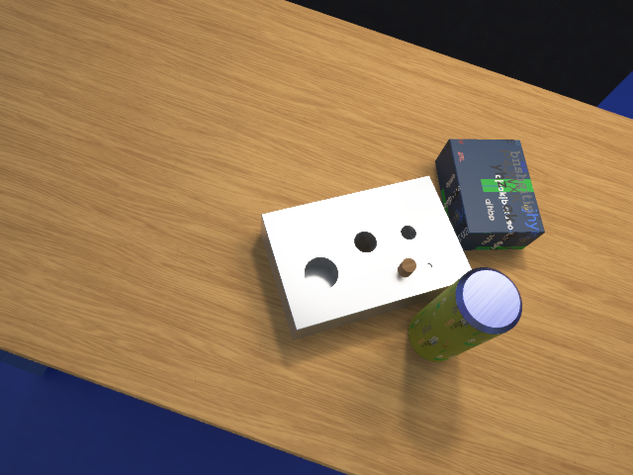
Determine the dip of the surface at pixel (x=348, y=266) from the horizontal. 0 degrees.
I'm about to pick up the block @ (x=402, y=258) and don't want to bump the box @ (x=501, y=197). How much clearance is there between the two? 1.2 cm.
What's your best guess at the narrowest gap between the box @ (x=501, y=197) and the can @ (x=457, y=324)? 7.2 cm.
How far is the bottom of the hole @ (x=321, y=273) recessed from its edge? 2.4 cm.
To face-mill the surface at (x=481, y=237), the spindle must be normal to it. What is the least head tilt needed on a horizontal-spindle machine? 1 degree.
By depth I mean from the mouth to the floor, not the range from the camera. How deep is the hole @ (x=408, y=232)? 1.7 cm.
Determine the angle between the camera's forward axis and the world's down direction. 24 degrees.
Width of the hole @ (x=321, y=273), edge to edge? 3.3 cm.
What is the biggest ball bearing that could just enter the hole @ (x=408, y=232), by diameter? 1.6 cm.
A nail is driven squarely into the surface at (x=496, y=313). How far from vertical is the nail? 0 degrees.
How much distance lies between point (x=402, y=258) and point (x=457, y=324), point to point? 10.8 cm.
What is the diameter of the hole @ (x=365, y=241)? 2.3 cm.
